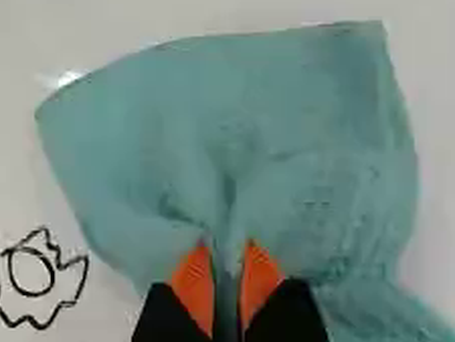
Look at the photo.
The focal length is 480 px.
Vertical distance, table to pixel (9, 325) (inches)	0.0
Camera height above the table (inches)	8.9
